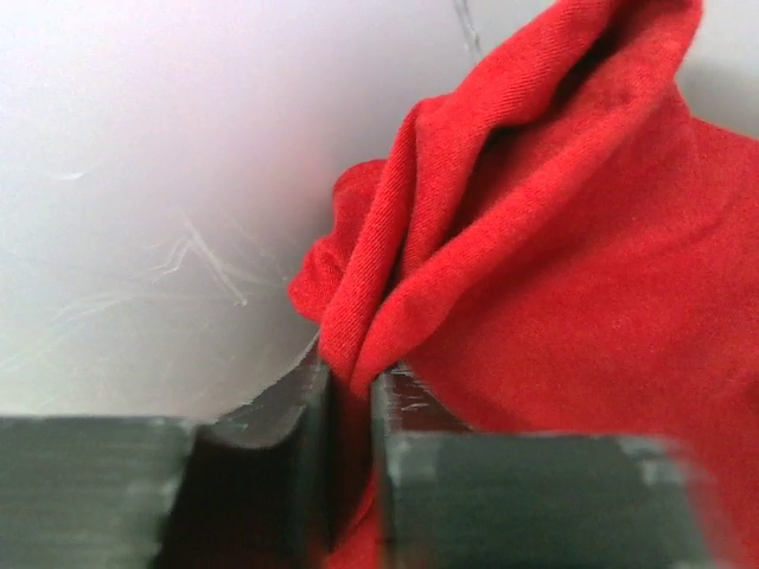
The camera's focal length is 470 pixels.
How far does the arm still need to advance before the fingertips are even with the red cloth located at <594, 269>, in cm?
3.0 centimetres.
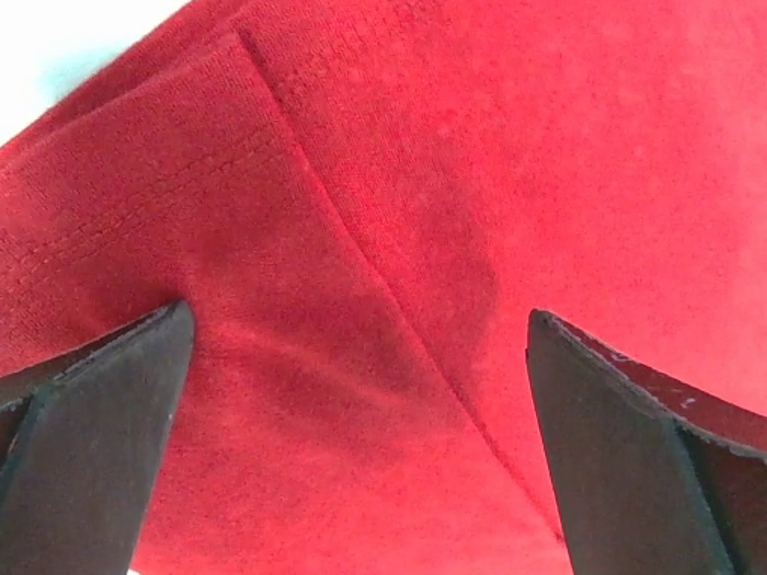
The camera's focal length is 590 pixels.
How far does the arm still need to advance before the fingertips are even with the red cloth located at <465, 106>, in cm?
4.2 centimetres.
